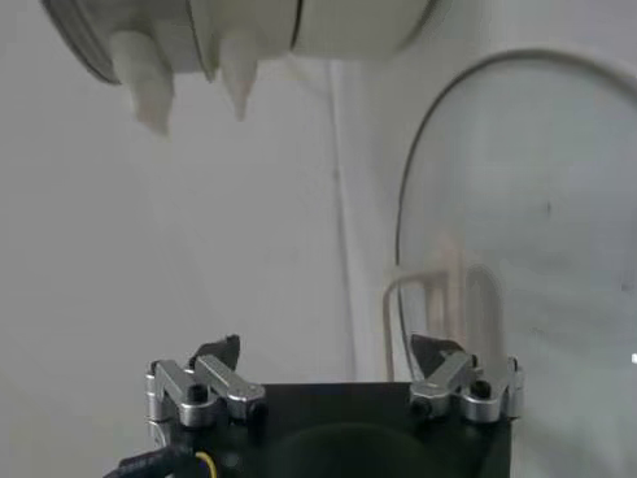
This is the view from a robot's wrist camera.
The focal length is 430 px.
Camera-to-spot at x=144, y=44 range, in cm? Leave out the unit.
Answer:
23.6
Please report the distance between the lens and the spot at x=360, y=85. Report lengths in cm. Leave out the unit.
Answer:
45.8
In terms of distance to the camera, which is greater: the spot at x=531, y=453 or the spot at x=180, y=127?
Answer:
spot at x=180, y=127
Find the distance between the spot at x=414, y=160 and the spot at x=144, y=44. Report lengths in cm. Leave out the unit.
Answer:
21.0
Camera-to-spot at x=327, y=365 range, in cm? Leave out the unit.
Answer:
64.4
i need the depth for the spot at x=414, y=160
Report lengths in cm. Leave out the unit.
Answer:
34.5
Say whether the spot at x=417, y=105 is located less than 16 centimetres from the camera that shot this.
Answer:
no
Tell me the distance between the spot at x=531, y=453 and the spot at x=360, y=85. Report lengths in cm. Leave out the unit.
Answer:
36.5
